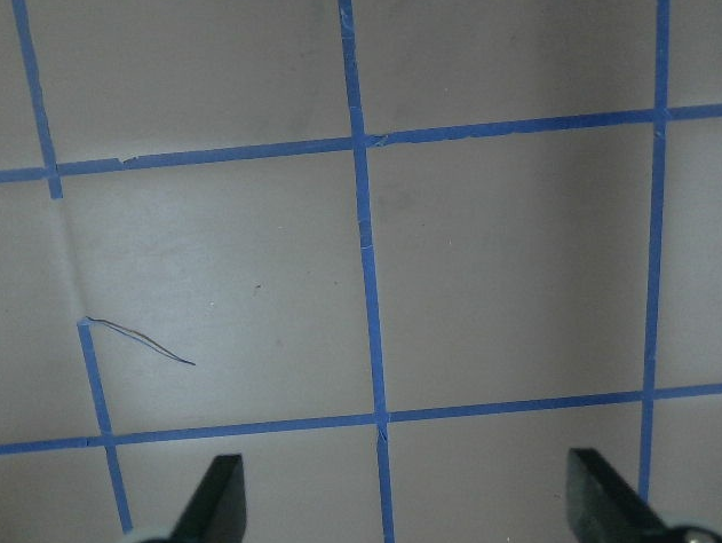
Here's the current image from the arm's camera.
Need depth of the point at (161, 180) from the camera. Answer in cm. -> 42.8
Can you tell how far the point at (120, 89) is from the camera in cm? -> 41.1
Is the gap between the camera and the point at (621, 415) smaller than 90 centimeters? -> Yes.
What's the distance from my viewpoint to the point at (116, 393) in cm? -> 47.0
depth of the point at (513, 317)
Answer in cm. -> 45.6
